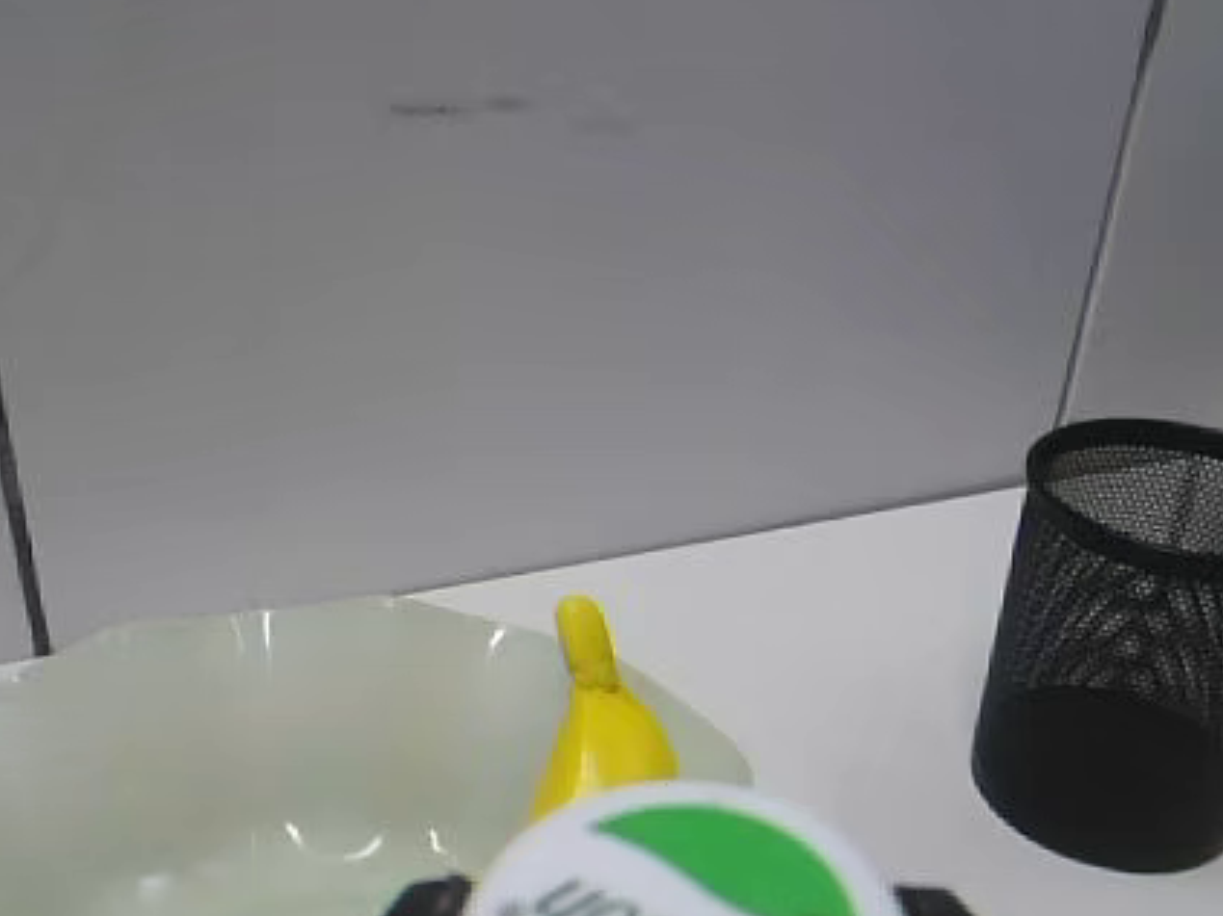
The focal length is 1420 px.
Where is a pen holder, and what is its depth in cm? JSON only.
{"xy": [1186, 657], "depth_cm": 35.9}
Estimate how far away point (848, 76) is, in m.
0.468
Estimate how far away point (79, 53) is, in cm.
36.9
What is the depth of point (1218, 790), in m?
0.383
